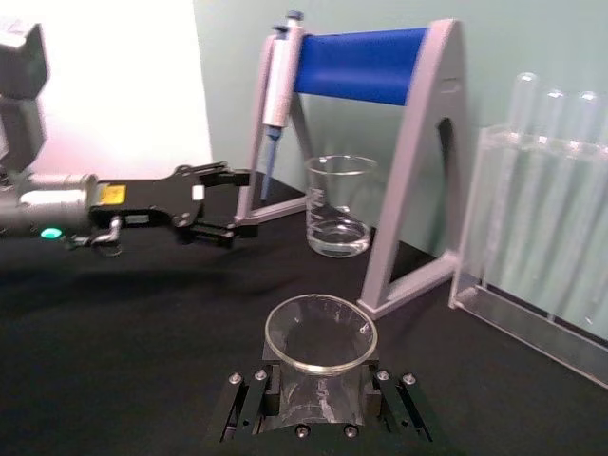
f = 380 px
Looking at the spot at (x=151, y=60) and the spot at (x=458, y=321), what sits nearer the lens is the spot at (x=458, y=321).
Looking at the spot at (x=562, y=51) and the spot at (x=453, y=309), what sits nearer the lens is the spot at (x=562, y=51).
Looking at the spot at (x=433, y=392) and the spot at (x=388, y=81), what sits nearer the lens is the spot at (x=433, y=392).
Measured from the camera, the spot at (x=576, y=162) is 13 inches away.
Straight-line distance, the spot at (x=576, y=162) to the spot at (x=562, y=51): 4 inches.
